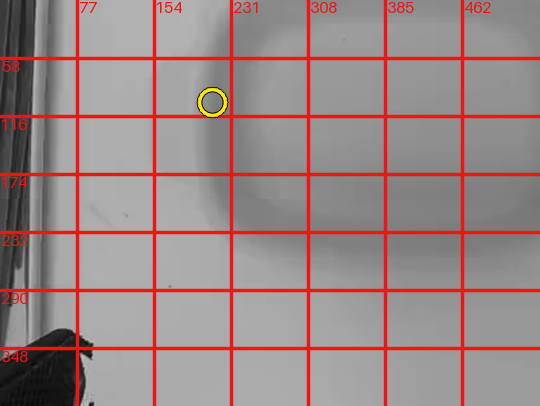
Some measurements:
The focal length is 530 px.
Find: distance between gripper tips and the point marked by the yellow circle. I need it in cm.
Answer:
19.3 cm
